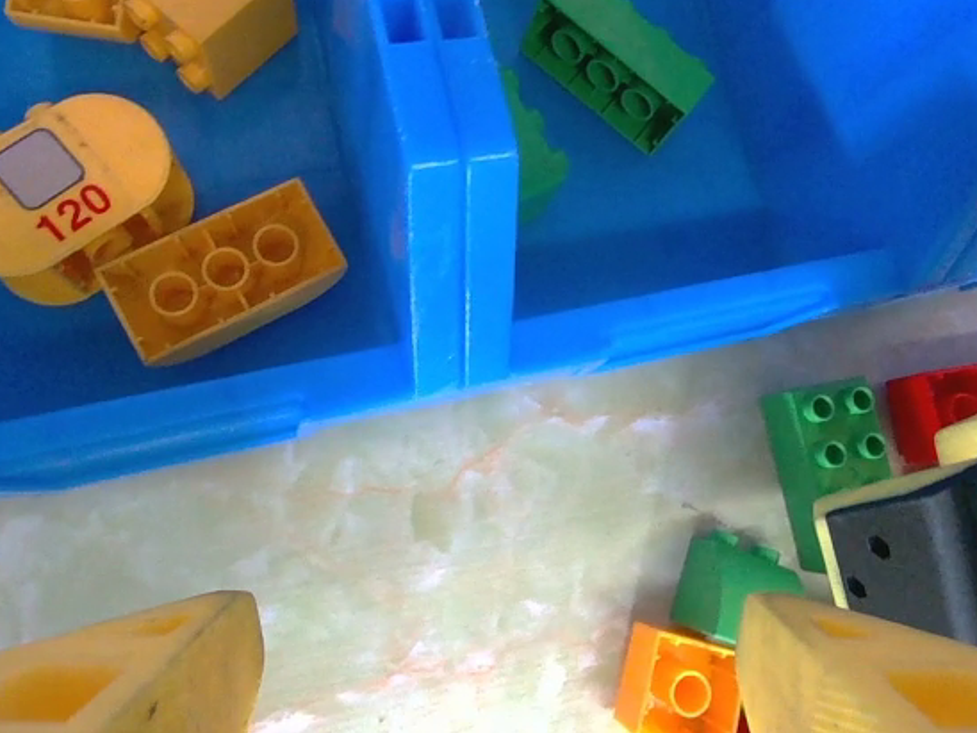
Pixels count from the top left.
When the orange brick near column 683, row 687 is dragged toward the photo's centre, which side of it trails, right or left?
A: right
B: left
A
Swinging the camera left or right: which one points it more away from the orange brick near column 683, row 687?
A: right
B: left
B
